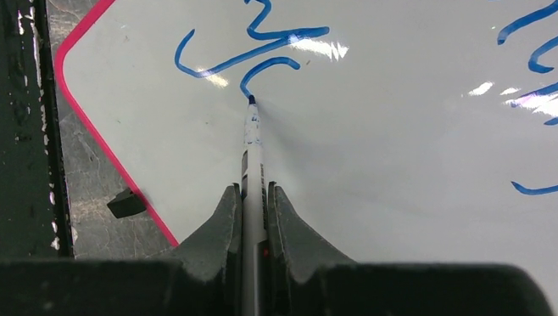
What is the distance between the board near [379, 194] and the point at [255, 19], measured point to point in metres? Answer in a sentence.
The real-world distance between the board near [379, 194] and the point at [255, 19] is approximately 0.101 m.
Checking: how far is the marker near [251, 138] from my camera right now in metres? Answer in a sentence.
The depth of the marker near [251, 138] is 0.159 m.
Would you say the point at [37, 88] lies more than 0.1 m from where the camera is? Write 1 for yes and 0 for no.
1
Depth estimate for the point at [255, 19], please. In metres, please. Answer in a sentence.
The estimated depth of the point at [255, 19] from the camera is 0.163 m.
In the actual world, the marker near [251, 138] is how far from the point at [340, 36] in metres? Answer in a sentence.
The straight-line distance between the marker near [251, 138] and the point at [340, 36] is 0.057 m.
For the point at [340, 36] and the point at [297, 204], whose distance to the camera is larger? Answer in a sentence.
Between the point at [340, 36] and the point at [297, 204], the greater distance from the camera belongs to the point at [297, 204].
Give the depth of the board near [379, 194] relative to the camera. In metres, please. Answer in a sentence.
The estimated depth of the board near [379, 194] from the camera is 0.182 m.
